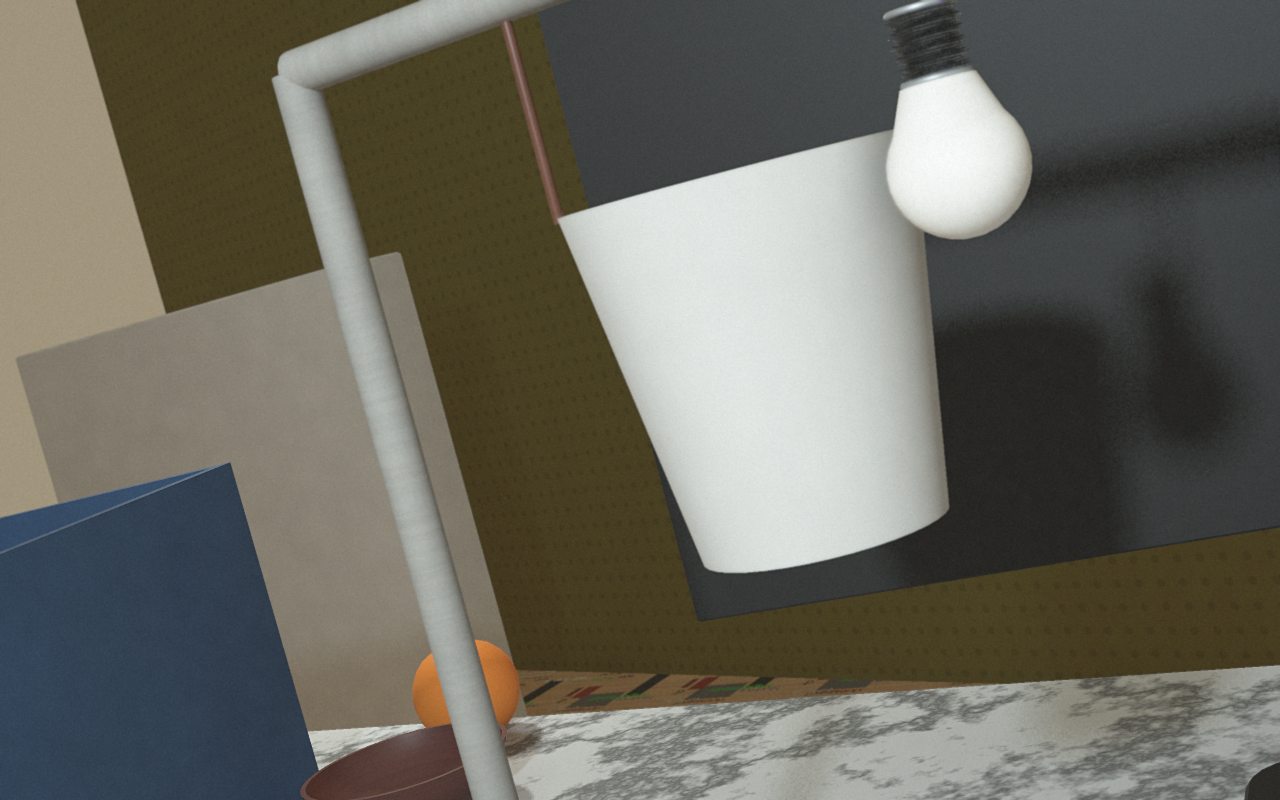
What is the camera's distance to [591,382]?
4269mm

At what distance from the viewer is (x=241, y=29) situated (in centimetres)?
500.0

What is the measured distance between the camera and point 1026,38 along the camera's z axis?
0.637m

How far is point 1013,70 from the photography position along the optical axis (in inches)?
25.22

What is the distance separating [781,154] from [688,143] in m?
0.038

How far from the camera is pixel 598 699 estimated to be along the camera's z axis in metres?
4.277

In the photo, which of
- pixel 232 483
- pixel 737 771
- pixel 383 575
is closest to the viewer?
pixel 737 771

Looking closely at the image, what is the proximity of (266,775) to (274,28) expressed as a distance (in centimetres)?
411.6

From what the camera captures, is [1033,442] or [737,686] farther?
[737,686]

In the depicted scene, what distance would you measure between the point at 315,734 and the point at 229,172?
165.23 inches

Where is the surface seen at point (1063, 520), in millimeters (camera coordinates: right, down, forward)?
(161, 46, 664)

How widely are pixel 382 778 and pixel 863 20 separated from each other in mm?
594

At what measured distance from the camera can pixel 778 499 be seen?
40.8 cm

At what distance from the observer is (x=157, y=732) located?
3.105ft

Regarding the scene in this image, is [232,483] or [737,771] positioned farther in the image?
[232,483]

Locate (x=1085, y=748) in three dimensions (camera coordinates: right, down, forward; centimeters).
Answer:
(21.3, 16.7, 83.8)

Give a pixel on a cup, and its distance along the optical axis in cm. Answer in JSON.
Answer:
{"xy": [777, 352], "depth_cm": 39.8}

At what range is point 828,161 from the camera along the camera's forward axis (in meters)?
0.392
